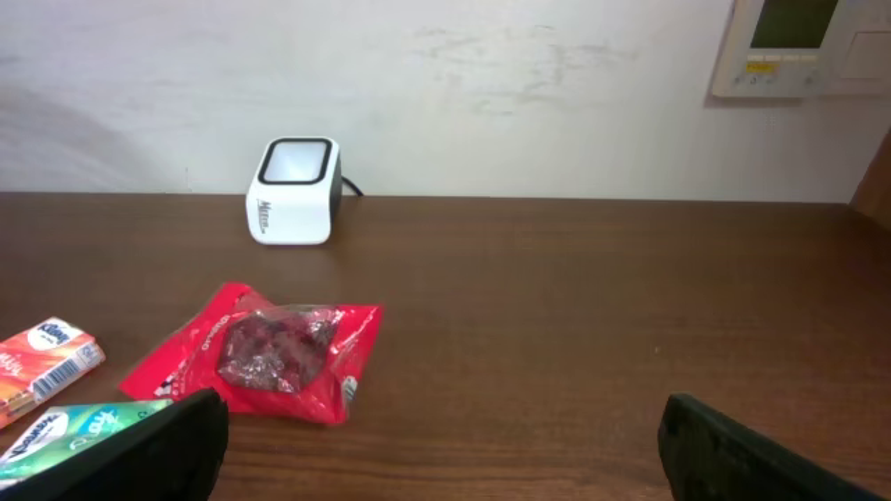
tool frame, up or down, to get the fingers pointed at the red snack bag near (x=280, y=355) down
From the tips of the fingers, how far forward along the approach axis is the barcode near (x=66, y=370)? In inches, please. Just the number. 6.9
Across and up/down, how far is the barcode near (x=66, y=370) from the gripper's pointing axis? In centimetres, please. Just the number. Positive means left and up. (26.5, -13.7)
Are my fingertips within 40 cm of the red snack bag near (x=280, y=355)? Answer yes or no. Yes.
